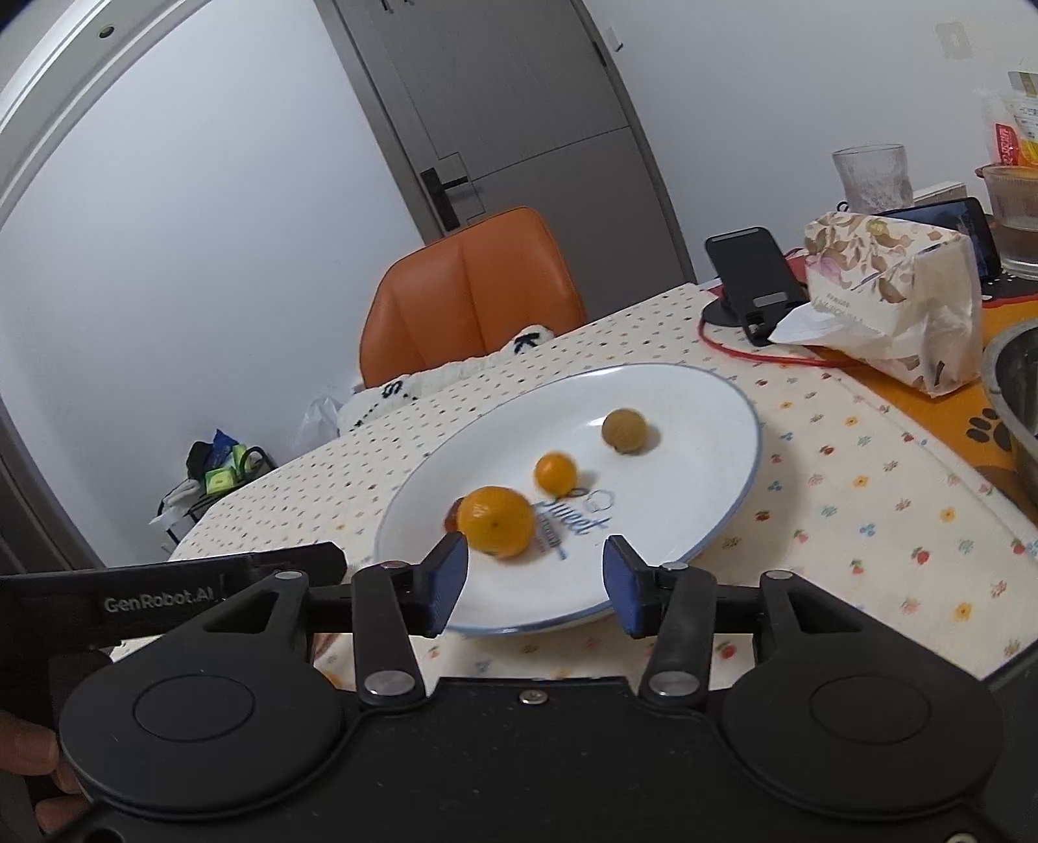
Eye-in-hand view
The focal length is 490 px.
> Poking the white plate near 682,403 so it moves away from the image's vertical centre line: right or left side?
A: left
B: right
A
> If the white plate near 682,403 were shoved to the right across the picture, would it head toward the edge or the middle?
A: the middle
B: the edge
B
